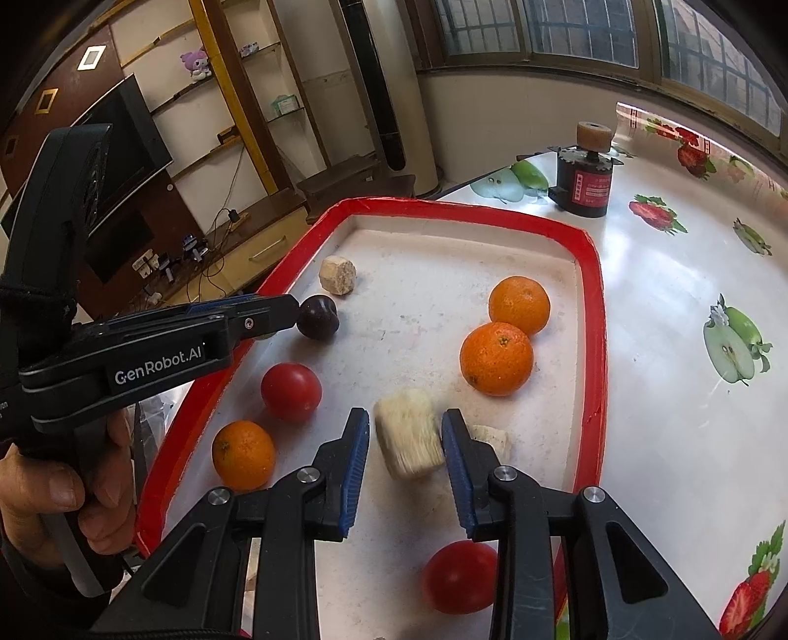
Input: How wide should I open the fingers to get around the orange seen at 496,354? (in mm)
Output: 35mm
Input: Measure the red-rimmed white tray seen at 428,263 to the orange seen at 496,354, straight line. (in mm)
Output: 107mm
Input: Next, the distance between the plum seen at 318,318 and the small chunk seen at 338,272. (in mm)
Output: 37mm
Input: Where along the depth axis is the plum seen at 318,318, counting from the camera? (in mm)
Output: 176mm
